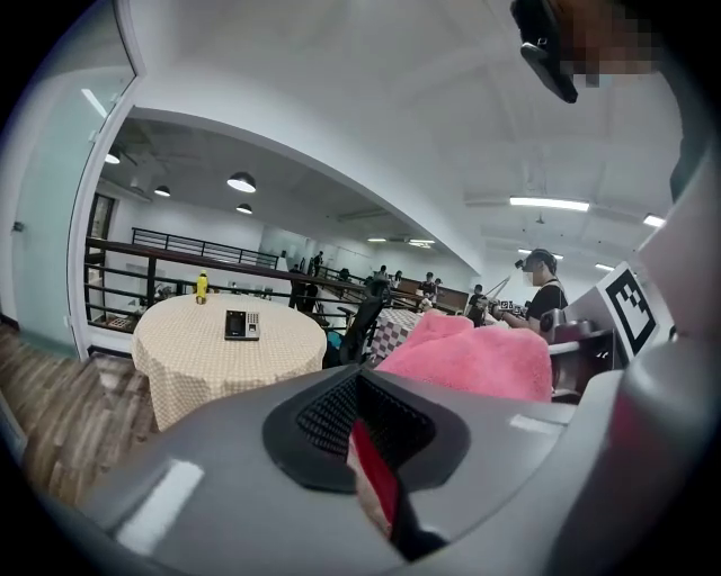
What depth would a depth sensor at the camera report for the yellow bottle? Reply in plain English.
From the lens, the yellow bottle is about 0.90 m away.
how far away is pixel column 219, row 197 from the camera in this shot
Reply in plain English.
From the lens, pixel column 219, row 197 is about 4.81 m away.
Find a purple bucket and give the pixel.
This photo doesn't show any purple bucket.
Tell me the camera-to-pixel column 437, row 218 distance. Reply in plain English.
From the lens, pixel column 437, row 218 is about 3.31 m away.
